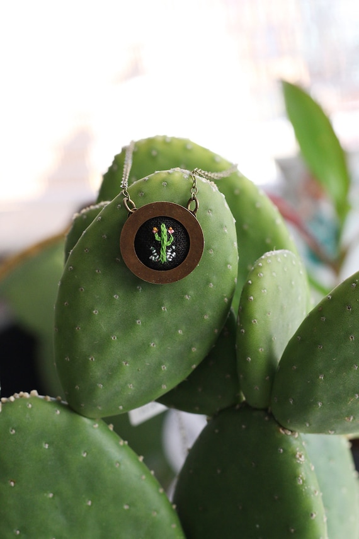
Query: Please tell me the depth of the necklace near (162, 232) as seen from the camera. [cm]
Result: Measured from the camera, the necklace near (162, 232) is 38.5 cm away.
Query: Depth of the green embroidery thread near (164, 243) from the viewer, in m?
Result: Looking through the camera, the green embroidery thread near (164, 243) is about 0.386 m away.
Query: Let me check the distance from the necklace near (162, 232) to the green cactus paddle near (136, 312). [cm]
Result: Measured point to point, the necklace near (162, 232) and the green cactus paddle near (136, 312) are 4.3 cm apart.
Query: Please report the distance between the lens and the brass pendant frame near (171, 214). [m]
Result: The camera sees the brass pendant frame near (171, 214) at a depth of 0.386 m.
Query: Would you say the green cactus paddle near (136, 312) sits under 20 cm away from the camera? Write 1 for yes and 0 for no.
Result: 0
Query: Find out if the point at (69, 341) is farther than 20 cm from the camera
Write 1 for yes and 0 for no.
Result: 1
